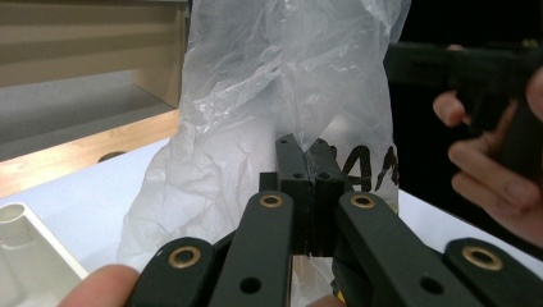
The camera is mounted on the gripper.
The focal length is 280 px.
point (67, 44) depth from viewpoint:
1.25 m.
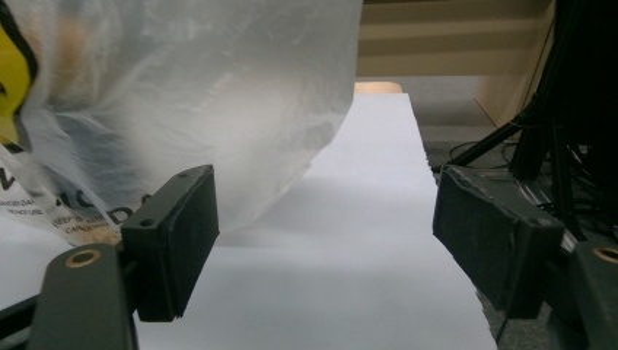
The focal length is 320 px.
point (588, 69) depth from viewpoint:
1.06 m.
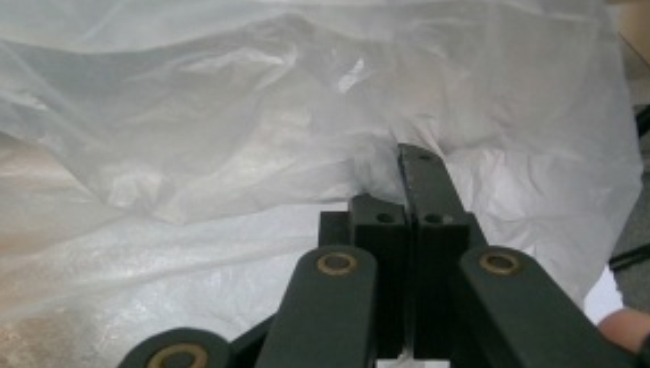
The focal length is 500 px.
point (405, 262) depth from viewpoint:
0.09 m.
